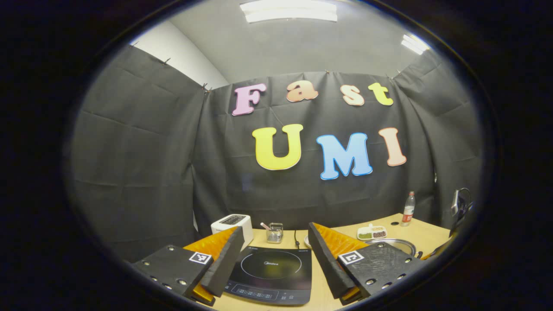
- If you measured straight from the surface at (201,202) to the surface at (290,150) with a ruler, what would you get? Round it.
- The distance separating the surface at (201,202) and the surface at (290,150) is roughly 81 cm.
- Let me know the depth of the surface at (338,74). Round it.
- The z-distance from the camera to the surface at (338,74) is 103 cm.
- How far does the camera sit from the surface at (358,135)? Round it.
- The distance between the lens and the surface at (358,135) is 86 cm.
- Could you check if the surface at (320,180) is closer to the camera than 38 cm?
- no
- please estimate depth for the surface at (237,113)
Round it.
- Looking through the camera, the surface at (237,113) is about 106 cm away.
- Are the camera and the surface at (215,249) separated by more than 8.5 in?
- no
